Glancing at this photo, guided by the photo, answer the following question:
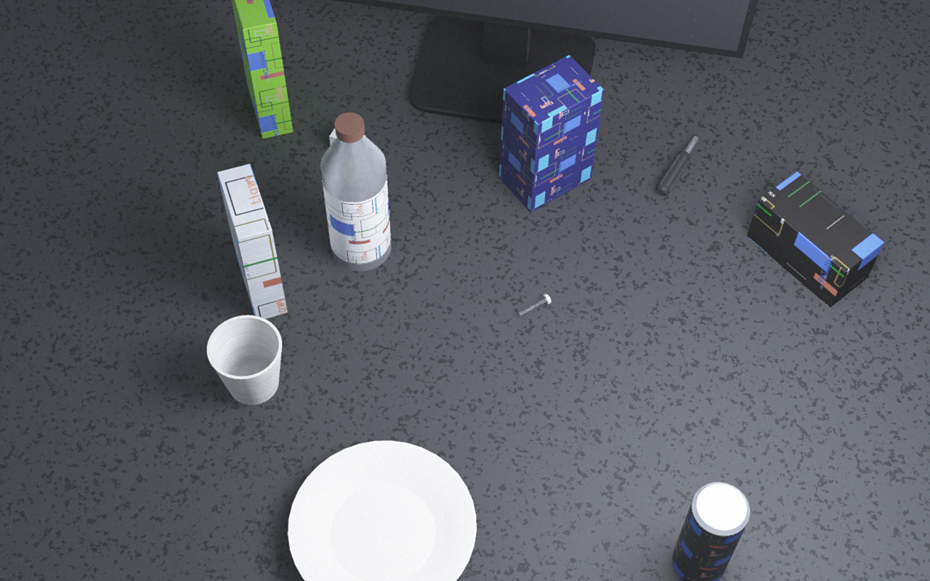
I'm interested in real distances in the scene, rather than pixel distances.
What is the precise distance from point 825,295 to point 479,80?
1.655 feet

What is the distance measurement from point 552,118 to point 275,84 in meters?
0.341

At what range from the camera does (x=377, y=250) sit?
147.2cm

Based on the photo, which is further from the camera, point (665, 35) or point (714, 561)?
point (665, 35)

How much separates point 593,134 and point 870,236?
1.077 feet

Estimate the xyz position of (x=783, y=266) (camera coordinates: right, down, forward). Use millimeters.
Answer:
(366, -27, 1500)

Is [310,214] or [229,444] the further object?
[310,214]

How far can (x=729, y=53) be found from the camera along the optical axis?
1558 millimetres

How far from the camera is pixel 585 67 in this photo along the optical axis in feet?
5.440

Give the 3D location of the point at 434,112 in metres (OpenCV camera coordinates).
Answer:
(-0.038, -0.221, 1.622)

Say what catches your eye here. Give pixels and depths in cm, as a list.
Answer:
- screwdriver (675,169): 155.8 cm

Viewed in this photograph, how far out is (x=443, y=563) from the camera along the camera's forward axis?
1286mm

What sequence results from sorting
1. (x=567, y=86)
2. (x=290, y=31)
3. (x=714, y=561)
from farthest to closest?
(x=290, y=31), (x=567, y=86), (x=714, y=561)

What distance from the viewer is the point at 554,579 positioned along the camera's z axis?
4.234 feet

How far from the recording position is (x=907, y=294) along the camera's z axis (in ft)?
4.866

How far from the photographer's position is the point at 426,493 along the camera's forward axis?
133.3 centimetres

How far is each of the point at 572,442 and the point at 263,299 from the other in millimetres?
369

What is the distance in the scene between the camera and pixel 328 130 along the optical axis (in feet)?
5.280
